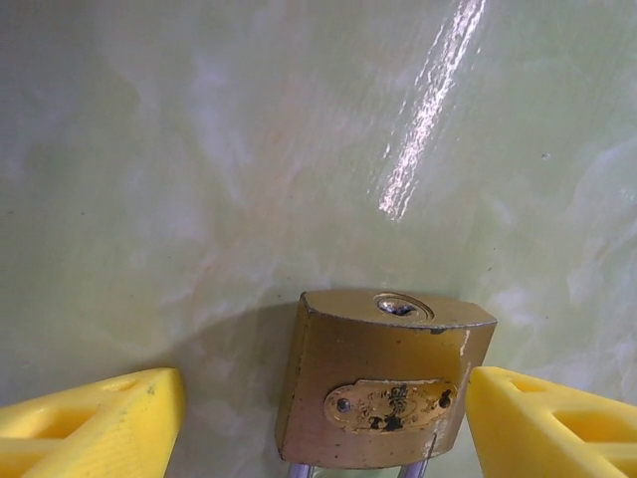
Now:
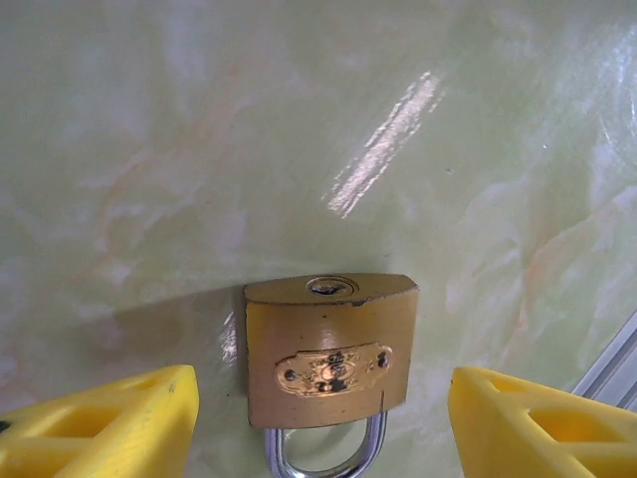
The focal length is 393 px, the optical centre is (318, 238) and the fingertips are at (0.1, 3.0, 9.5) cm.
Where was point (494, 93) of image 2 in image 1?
[584, 45]
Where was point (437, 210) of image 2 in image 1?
[539, 203]
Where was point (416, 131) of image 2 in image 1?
[496, 126]
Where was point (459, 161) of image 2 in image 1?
[555, 141]
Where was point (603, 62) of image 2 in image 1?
out of view
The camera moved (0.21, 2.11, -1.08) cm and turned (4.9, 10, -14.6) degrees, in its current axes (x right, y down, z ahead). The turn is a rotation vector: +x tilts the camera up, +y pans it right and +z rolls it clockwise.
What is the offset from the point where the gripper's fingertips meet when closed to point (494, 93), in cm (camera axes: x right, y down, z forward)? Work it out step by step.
Same point in image 1: (584, 45)
Lens distortion: small
With the camera's turn undone = (584, 45) rotated by (-4.9, -10, 14.6) degrees = (518, 156)
Shift in y = 156 - 93 = 63 px
Pixels from centre = 156 - 238 = -82 px
Depth = (focal length × move down - pixels from centre × move ahead) / shift = (393 × 2.11 - (-82) × (-1.08)) / 63 = (829.23 - 88.56) / 63 = 740.67 / 63 = 11.8 cm
Right of the camera = (x - centre x) × depth / focal length = (494 - 318) × 11.8 / 393 = 5.3 cm
Down from the camera = (y - centre y) × depth / focal length = (93 - 238) × 11.8 / 393 = -4.4 cm
From the fingertips = (right, down, depth) - fingertips = (5.3, -4.4, 11.8) - (0.1, 3.0, 9.5) = (5.2, -7.4, 2.3) cm
Between the fingers? no
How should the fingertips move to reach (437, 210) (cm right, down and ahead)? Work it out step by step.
Same point in image 1: (539, 203)
Lens distortion: small
With the camera's turn undone = (539, 203) rotated by (-4.9, -10, 14.6) degrees = (454, 282)
Shift in y = 282 - 210 = 72 px
Pixels from centre = 282 - 238 = 44 px
Depth = (focal length × move down - pixels from centre × move ahead) / shift = (393 × 2.11 - 44 × (-1.08)) / 72 = (829.23 - (-47.52)) / 72 = 876.75 / 72 = 12.2 cm
Right of the camera = (x - centre x) × depth / focal length = (437 - 318) × 12.2 / 393 = 3.7 cm
Down from the camera = (y - centre y) × depth / focal length = (210 - 238) × 12.2 / 393 = -0.9 cm
From the fingertips = (right, down, depth) - fingertips = (3.7, -0.9, 12.2) - (0.1, 3.0, 9.5) = (3.6, -3.9, 2.7) cm
Between the fingers? no
